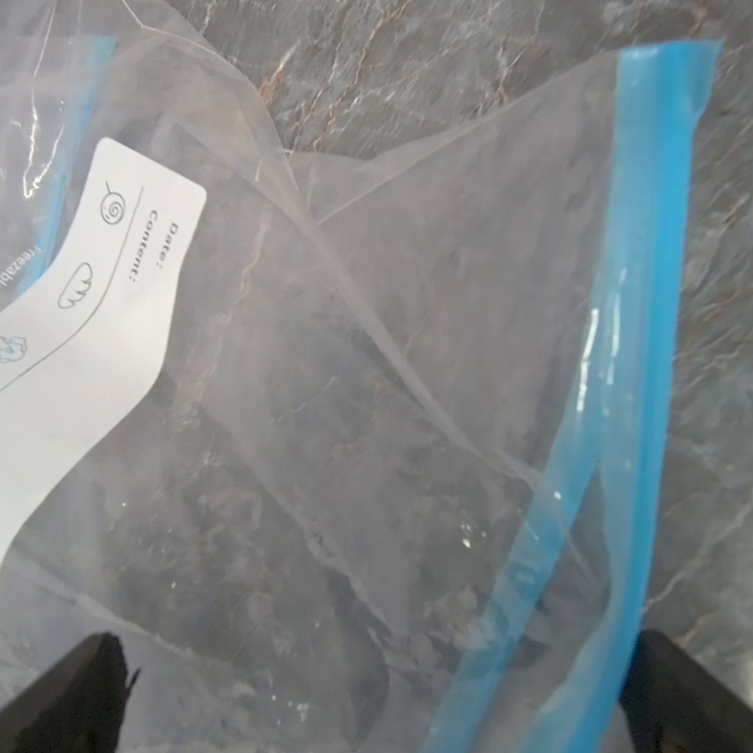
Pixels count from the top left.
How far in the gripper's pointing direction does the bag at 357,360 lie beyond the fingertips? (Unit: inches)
about 3.5 inches
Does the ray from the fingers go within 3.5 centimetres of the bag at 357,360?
yes
